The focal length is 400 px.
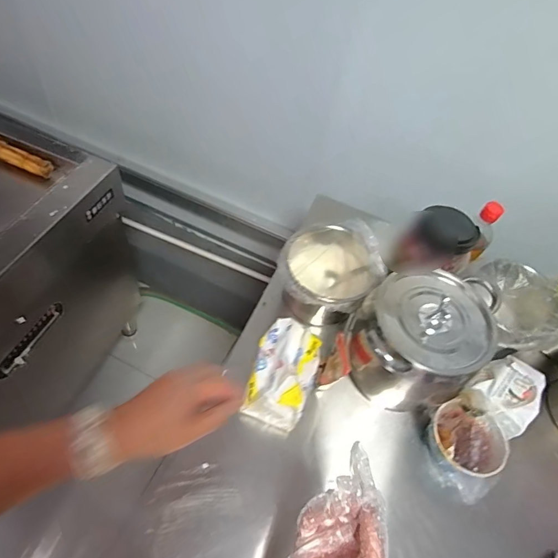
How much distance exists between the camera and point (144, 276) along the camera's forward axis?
141.6cm

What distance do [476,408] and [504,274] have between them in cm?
27.2

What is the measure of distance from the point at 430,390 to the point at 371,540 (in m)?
0.260

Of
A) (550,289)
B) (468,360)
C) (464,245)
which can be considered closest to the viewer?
(468,360)

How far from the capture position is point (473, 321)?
572 millimetres

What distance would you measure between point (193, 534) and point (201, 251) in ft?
3.366

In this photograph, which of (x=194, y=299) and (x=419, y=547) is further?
(x=194, y=299)

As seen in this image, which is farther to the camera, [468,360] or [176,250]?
[176,250]

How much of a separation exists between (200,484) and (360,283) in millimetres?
413

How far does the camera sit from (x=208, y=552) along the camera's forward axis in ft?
1.657

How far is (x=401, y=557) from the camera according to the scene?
0.582 metres

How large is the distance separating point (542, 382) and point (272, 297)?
1.471ft

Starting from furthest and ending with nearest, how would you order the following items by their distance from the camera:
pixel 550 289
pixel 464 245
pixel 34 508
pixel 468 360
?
1. pixel 34 508
2. pixel 550 289
3. pixel 464 245
4. pixel 468 360

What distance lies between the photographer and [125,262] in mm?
1258

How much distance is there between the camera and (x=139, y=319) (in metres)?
1.492

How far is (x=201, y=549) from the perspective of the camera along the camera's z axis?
506 mm

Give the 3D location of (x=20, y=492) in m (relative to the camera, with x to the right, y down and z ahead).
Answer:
(-0.208, 0.172, 0.313)

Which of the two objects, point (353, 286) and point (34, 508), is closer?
point (353, 286)

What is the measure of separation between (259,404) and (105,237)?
2.893ft

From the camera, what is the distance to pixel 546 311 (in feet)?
2.216

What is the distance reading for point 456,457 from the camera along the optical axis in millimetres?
557

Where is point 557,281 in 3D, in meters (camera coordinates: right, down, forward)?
(0.484, 0.005, 0.720)

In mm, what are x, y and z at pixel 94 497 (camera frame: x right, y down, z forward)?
(-627, 739, 1325)
